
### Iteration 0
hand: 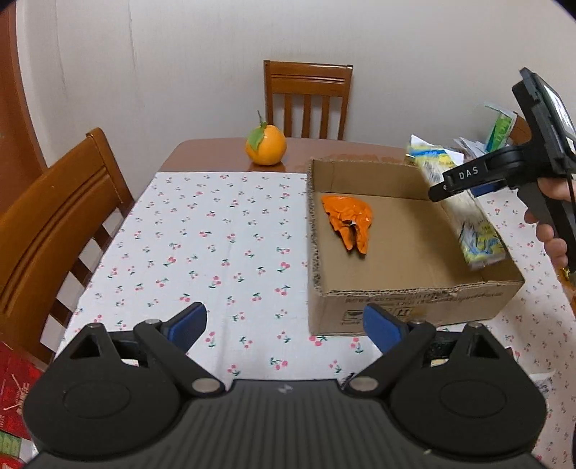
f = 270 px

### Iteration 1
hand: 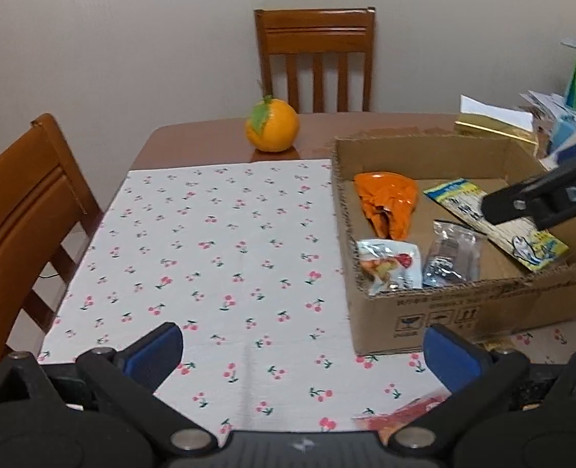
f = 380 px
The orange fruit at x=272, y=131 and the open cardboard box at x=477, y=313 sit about 37.7 cm from each other.
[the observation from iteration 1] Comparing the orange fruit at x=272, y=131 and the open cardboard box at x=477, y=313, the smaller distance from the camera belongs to the open cardboard box.
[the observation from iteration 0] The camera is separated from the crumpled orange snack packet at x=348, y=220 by 33.2 cm.
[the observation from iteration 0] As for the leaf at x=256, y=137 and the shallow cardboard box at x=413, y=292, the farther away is the leaf.
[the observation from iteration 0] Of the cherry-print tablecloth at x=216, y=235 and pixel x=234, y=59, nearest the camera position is the cherry-print tablecloth at x=216, y=235.
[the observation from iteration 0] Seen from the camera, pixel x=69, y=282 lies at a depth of 36.1 cm.
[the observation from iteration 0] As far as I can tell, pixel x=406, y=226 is 37.7 cm from the camera.
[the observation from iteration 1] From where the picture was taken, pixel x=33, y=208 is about 41.8 cm away.
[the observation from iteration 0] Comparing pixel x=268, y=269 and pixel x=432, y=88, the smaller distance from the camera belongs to pixel x=268, y=269.
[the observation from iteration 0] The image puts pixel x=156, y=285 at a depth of 30.3 cm.
